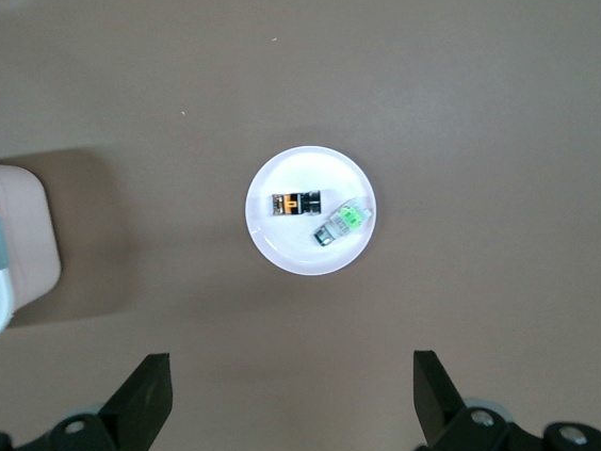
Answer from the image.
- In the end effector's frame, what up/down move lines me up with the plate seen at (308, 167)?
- 69 mm up
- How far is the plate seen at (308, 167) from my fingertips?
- 440 mm
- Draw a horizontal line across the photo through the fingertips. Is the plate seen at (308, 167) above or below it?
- above
